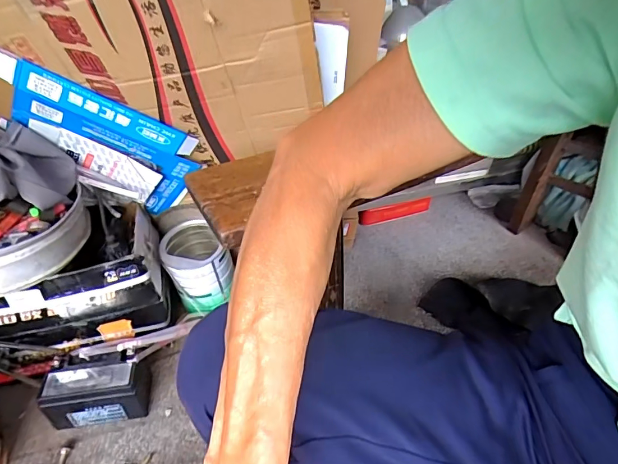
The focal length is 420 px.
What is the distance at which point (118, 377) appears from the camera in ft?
2.172

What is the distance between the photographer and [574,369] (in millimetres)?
354

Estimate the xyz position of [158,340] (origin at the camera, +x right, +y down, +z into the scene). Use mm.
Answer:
(-264, 189, 729)

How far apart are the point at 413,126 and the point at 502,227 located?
1.000 meters

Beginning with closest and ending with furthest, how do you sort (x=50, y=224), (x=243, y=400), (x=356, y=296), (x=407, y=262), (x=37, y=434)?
(x=243, y=400) < (x=50, y=224) < (x=37, y=434) < (x=356, y=296) < (x=407, y=262)

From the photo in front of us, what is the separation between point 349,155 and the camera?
0.238 m

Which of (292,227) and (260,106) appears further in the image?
(260,106)

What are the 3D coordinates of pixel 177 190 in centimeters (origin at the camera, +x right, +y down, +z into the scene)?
(-24.4, -7.7, 77.1)

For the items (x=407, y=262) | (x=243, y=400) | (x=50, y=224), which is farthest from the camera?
(x=407, y=262)

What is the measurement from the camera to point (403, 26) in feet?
3.105

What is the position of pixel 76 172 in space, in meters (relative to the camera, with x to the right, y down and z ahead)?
(-0.378, -0.096, 0.671)

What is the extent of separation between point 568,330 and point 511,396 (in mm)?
94

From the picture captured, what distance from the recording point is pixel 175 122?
2.065 feet

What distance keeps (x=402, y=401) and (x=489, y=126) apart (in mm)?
212

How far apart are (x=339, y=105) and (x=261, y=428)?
185mm

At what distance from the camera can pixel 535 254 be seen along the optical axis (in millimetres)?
1032

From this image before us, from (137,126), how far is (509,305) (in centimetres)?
77.1

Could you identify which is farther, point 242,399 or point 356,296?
point 356,296

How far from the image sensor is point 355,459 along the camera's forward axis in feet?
1.052

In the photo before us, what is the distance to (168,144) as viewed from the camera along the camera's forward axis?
2.140 ft

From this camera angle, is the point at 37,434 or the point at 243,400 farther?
the point at 37,434

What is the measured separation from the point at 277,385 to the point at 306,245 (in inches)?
3.01

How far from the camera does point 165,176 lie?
2.369 feet
